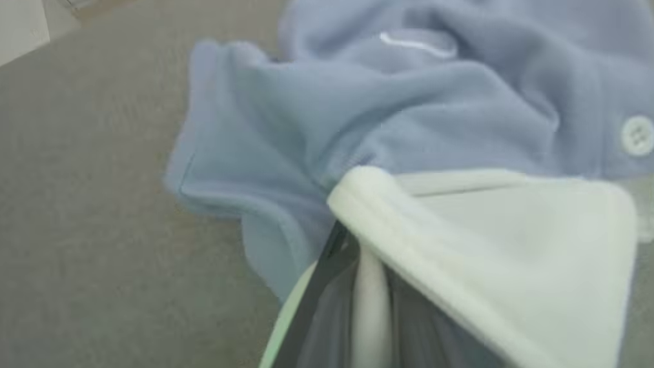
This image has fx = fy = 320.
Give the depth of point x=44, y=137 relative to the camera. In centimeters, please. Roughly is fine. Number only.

19

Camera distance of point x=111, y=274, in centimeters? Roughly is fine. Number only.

16

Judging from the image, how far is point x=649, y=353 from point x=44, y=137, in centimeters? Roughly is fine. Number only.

35

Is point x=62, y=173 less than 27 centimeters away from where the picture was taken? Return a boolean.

True

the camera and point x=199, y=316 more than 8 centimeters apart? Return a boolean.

True

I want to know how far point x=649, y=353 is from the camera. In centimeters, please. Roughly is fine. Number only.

13

